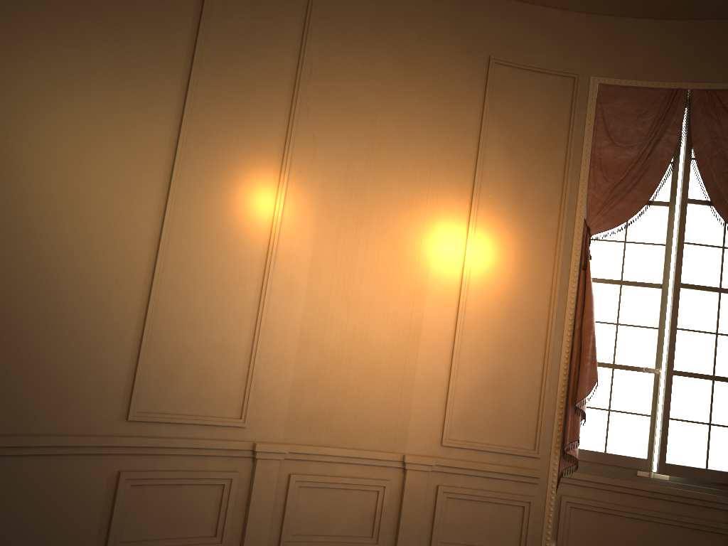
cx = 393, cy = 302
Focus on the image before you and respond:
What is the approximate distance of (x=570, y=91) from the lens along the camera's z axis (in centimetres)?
465

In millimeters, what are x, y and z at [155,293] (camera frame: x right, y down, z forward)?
(-1285, -44, 3407)

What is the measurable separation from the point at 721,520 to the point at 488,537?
5.25 ft

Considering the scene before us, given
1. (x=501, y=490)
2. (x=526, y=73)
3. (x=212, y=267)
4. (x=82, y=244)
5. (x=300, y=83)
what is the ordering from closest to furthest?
(x=82, y=244)
(x=212, y=267)
(x=300, y=83)
(x=501, y=490)
(x=526, y=73)

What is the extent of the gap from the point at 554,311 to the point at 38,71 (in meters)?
3.36

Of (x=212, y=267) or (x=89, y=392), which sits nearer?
(x=89, y=392)

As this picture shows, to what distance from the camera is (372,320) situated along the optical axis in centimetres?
420

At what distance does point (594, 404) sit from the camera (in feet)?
15.1

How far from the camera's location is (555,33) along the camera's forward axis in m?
4.70

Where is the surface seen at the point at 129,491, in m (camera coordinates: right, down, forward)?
(-1.39, 1.00, 3.32)

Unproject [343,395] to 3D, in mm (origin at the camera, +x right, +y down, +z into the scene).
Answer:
(-325, 607, 4094)

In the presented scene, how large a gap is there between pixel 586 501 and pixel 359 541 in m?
1.66

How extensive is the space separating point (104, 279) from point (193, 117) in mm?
1047

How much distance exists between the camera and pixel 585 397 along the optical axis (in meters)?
4.22

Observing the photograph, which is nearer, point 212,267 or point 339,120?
point 212,267

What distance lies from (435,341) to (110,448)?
2114mm

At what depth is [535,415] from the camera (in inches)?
172

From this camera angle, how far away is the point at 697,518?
4335mm

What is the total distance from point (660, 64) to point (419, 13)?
1815 millimetres

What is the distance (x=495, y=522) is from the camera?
14.1 ft

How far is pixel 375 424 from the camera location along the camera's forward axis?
4166 mm

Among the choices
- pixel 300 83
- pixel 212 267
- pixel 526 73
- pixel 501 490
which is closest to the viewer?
pixel 212 267

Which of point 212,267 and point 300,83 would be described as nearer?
point 212,267
